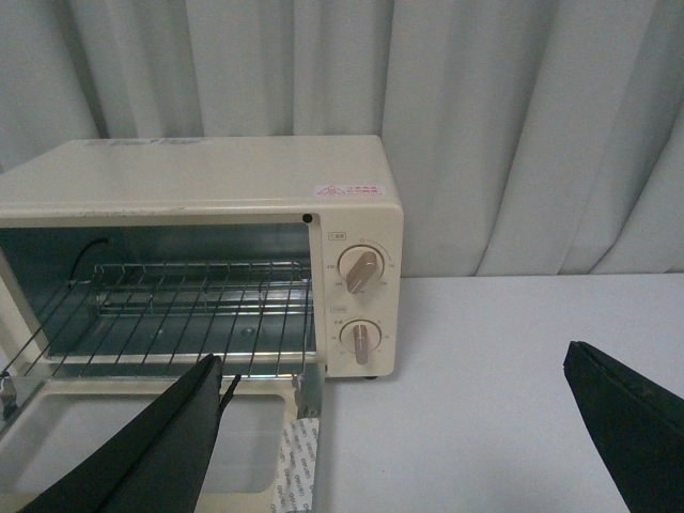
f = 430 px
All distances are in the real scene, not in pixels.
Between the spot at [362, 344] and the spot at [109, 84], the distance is 385 mm.
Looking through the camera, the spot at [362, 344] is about 370 mm away.
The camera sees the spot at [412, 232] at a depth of 538 mm.
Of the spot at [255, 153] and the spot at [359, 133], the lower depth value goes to the spot at [255, 153].
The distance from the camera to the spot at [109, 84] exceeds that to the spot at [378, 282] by 110 mm.
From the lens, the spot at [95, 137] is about 470 mm away.
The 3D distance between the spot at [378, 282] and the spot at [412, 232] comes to 210 mm.
